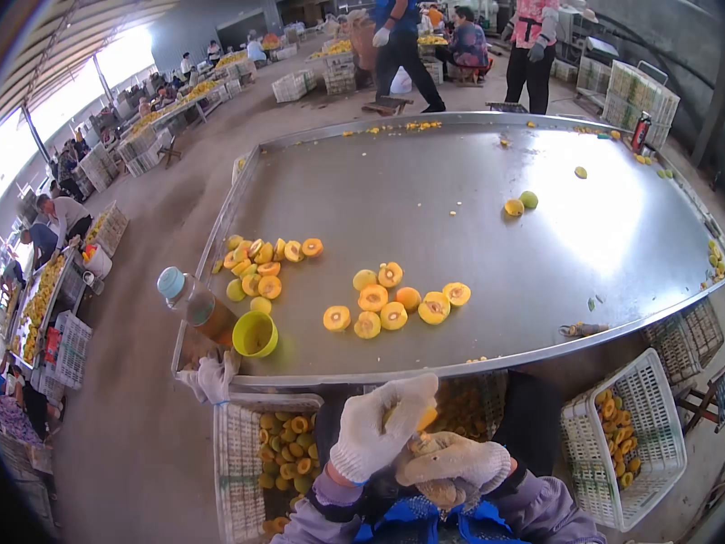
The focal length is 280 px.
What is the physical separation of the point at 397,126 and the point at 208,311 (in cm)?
106.1

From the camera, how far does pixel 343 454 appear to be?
248mm

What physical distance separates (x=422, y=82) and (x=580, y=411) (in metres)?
2.29

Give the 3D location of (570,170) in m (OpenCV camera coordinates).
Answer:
(0.835, -0.415, 0.839)

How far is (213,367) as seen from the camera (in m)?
0.57

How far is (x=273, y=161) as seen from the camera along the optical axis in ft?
3.72

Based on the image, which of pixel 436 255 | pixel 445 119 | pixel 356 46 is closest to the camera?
pixel 436 255

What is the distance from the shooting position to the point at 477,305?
0.59 m

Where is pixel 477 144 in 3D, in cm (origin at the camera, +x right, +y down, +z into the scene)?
(46.4, -52.7, 98.6)

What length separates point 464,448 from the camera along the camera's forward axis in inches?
9.28

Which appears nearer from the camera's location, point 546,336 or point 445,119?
point 546,336

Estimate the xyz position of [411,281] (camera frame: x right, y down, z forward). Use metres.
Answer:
(0.117, 0.023, 0.662)

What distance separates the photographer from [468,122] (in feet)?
3.59

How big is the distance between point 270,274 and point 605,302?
91.6 centimetres

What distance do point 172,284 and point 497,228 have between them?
0.83 m

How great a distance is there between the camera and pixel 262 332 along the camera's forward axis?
0.64m

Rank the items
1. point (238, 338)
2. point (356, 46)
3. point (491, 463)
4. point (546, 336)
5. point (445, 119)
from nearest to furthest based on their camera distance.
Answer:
point (491, 463) < point (546, 336) < point (238, 338) < point (445, 119) < point (356, 46)

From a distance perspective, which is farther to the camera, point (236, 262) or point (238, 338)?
point (236, 262)

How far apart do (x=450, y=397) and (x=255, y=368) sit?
60.8 centimetres

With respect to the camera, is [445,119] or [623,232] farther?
[445,119]

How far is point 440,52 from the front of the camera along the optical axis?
2.30 m

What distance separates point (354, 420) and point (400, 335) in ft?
1.21

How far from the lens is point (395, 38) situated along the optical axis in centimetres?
141.4
